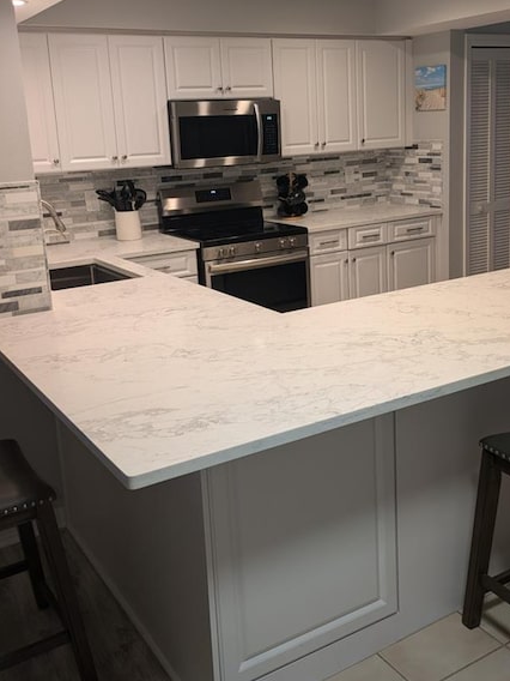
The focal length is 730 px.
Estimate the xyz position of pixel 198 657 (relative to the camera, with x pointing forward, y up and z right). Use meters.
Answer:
(1.91, -0.79, -0.14)

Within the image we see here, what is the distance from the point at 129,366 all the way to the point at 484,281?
1.39 metres

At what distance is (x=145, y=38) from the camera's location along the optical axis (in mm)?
4103

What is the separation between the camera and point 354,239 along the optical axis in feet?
15.8

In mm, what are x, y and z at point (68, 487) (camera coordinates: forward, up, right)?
(2848, -546, -698)

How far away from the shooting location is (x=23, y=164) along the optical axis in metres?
2.46

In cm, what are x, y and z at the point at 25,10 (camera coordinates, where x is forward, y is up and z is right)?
(296, 136, -94)

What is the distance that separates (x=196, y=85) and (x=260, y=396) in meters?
3.16

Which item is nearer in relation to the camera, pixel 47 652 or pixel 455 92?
pixel 47 652

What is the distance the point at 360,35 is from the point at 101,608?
155 inches

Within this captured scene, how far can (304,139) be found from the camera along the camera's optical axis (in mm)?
4792

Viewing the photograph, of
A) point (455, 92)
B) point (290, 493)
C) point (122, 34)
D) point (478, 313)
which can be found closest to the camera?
point (290, 493)

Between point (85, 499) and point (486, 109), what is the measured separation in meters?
3.88

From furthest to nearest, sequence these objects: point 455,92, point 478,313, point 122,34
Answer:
point 455,92 → point 122,34 → point 478,313

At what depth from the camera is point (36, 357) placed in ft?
6.80

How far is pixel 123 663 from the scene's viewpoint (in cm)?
215

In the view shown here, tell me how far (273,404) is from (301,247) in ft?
10.2

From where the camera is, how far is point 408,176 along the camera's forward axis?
5355mm

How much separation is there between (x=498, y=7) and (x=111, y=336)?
9.95 feet

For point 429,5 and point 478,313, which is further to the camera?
point 429,5

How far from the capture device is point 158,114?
13.9 feet

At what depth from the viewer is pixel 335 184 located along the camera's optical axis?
537 centimetres
